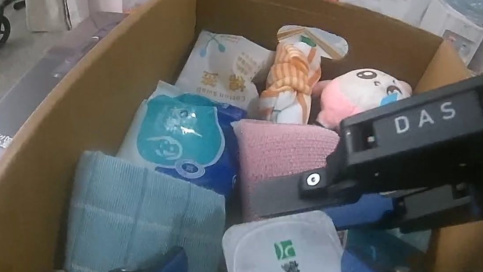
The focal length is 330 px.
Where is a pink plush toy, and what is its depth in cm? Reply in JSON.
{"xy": [363, 90], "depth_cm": 28.9}
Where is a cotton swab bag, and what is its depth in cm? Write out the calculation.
Pixel: (217, 64)
Edges: (189, 55), (263, 81)
Size in pixels = sqrt((263 - 189)^2 + (81 - 55)^2) = 78 px
Real size: about 8.2 cm
Distance = focal length * real size / size in pixels = 330 * 8.2 / 78 = 34.7 cm
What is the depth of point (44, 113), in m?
0.138
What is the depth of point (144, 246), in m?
0.171
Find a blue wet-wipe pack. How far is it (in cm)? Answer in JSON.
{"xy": [191, 139], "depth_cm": 23.0}
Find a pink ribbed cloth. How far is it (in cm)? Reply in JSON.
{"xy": [284, 148], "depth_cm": 25.3}
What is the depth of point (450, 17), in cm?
133.7
